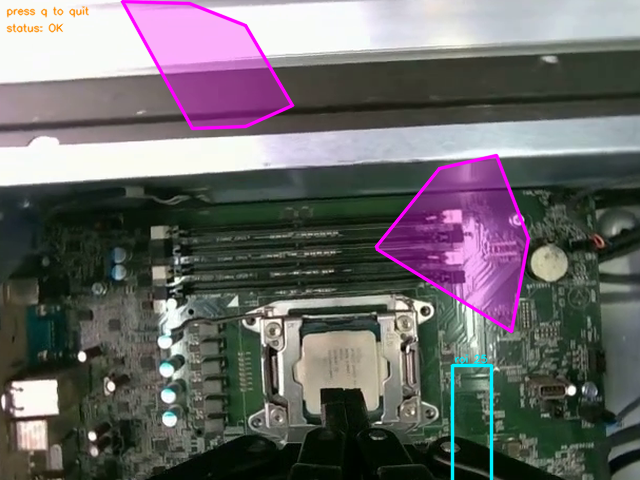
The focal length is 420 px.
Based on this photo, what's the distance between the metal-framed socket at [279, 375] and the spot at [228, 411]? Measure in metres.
0.037 m.
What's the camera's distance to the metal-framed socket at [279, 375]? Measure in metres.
0.219 m.
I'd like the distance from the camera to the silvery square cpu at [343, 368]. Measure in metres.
0.217 m.
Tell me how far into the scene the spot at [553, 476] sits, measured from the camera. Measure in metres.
0.093 m.
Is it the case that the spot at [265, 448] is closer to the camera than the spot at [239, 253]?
Yes.
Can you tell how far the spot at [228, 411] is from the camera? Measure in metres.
0.225 m.
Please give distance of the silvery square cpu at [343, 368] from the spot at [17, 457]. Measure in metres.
0.166 m.
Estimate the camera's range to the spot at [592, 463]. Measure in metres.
0.226 m.
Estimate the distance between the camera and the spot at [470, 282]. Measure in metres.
0.226 m.
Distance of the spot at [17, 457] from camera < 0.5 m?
Yes.
